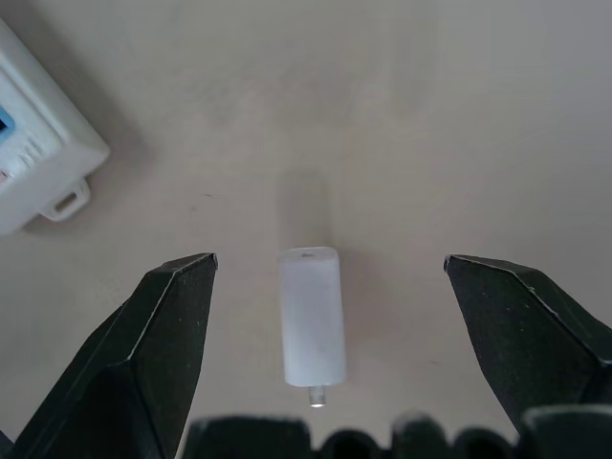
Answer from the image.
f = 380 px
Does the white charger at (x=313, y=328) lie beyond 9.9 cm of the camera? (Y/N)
Y
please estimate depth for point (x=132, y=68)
15.4 cm
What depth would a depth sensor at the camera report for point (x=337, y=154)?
16.1 cm
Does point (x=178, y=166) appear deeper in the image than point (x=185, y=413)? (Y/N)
Y
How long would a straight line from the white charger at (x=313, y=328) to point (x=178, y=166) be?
8.7 cm
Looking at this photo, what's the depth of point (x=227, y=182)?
16.1 cm
